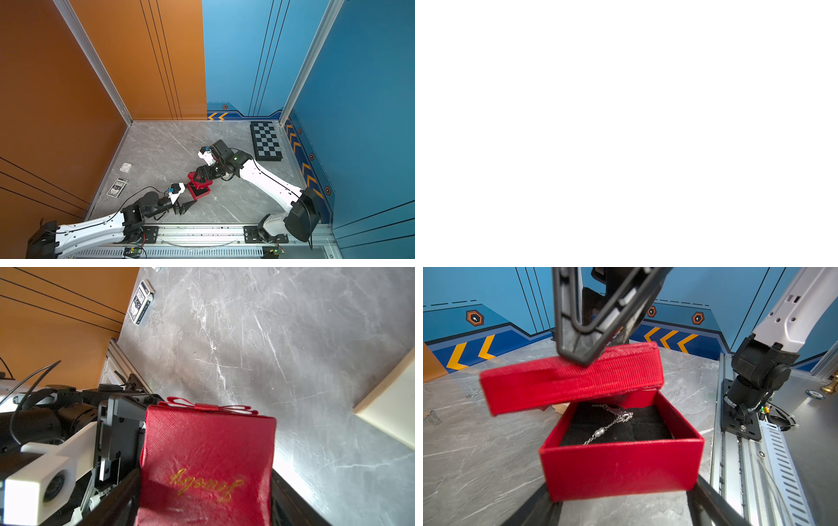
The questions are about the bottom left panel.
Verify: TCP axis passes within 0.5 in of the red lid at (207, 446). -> no
